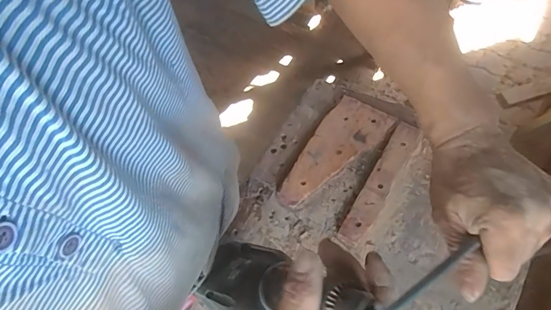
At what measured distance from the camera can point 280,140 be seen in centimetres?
74.5

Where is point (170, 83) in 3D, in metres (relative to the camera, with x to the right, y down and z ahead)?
(-0.083, -0.057, 0.306)

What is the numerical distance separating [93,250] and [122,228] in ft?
0.075

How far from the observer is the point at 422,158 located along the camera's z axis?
0.704m

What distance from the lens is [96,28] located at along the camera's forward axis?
0.210 metres

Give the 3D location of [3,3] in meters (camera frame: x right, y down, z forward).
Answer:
(-0.117, -0.065, 0.166)

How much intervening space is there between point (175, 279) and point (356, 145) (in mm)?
462

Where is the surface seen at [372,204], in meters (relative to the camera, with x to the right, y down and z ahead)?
(0.165, 0.084, 0.660)

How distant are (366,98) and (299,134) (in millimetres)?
159

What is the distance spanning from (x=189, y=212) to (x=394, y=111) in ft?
1.742

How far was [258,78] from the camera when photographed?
1714 millimetres

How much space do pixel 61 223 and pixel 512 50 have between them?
6.466 ft

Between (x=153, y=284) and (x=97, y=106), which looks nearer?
(x=97, y=106)

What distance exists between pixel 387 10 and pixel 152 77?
190 millimetres

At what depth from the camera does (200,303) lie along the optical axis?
0.616 m

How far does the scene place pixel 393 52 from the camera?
325mm

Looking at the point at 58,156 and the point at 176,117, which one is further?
the point at 176,117

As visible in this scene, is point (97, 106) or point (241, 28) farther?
point (241, 28)

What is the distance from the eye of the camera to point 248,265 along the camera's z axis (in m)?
0.415

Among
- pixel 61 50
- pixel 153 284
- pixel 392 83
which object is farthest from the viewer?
pixel 392 83

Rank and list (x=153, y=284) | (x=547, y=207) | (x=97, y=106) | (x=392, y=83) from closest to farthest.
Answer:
(x=97, y=106) → (x=547, y=207) → (x=153, y=284) → (x=392, y=83)

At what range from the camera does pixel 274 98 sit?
5.570 ft

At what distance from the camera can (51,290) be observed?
242 millimetres
